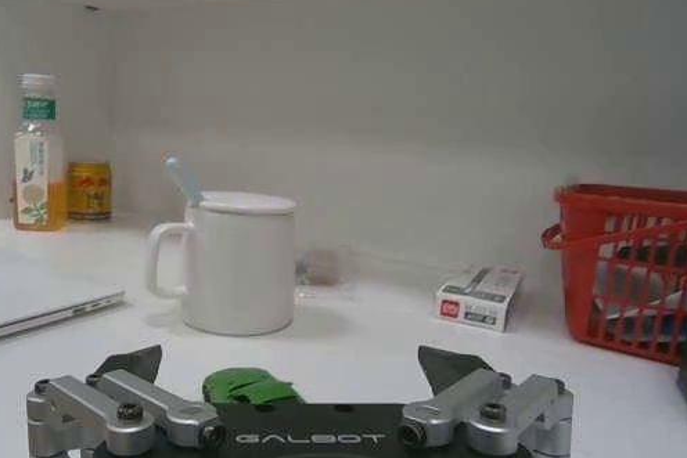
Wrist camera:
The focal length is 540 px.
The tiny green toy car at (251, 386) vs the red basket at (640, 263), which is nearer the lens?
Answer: tiny green toy car
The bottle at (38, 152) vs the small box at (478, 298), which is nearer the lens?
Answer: small box
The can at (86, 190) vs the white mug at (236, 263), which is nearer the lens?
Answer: white mug
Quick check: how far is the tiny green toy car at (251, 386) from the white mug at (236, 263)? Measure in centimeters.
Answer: 12.6
